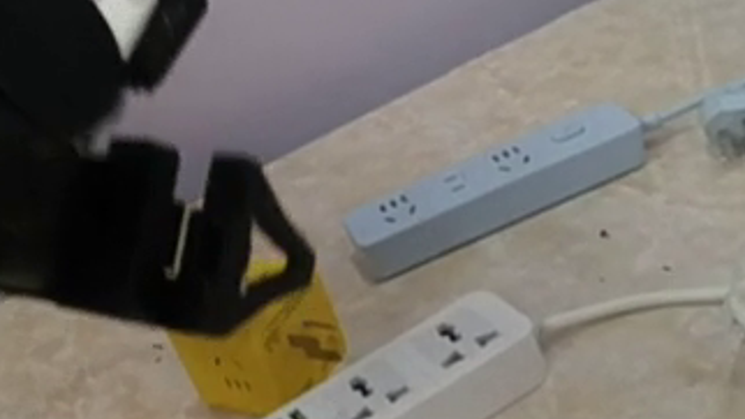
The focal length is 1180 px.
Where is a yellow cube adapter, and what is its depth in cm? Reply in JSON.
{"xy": [288, 348], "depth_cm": 57.7}
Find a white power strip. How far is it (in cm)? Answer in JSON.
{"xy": [473, 359], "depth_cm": 52.4}
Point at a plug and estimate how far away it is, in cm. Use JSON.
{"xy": [734, 116], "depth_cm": 60.8}
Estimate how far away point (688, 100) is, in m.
0.69
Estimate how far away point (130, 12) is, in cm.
43.4
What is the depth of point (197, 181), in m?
0.85
